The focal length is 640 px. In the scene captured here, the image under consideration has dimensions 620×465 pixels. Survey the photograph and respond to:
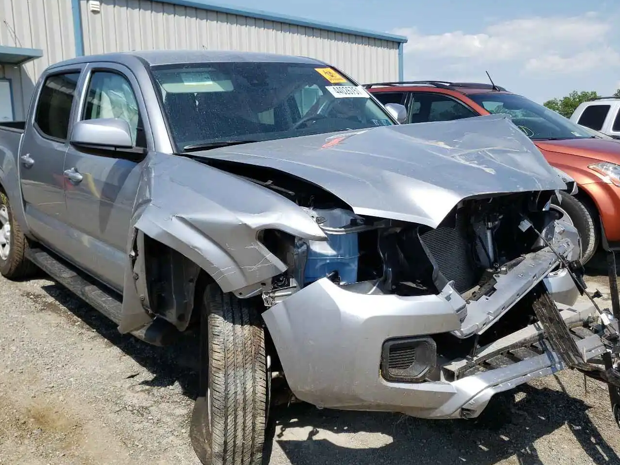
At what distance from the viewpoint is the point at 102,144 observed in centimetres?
324

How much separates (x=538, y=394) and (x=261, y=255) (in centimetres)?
207

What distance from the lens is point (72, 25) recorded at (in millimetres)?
13664

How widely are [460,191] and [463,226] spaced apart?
604 millimetres

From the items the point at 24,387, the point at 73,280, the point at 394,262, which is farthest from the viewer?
the point at 73,280

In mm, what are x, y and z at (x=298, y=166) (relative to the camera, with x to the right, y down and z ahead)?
(-50, -273, 2664)

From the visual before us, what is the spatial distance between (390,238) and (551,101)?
81.0 ft

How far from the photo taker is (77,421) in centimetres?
334

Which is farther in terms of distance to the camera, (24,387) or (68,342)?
(68,342)

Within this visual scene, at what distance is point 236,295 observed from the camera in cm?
256

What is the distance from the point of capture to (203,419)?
9.92 feet

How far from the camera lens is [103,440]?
124 inches

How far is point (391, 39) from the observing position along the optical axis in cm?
2024

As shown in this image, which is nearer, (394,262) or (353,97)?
(394,262)

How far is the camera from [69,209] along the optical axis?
419 centimetres

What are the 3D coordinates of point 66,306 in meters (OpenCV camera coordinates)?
(-2.01, 0.61, 5.24)

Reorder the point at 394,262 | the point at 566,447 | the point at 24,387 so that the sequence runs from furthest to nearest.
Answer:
the point at 24,387 → the point at 566,447 → the point at 394,262

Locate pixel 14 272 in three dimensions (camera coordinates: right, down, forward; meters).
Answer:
(-2.66, 0.36, 5.72)

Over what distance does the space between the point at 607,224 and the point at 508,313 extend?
3207mm

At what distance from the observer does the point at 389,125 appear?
4.08 metres

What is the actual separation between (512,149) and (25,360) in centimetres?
325

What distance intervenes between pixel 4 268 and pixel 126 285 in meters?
3.30

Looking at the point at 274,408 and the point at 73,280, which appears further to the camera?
the point at 73,280
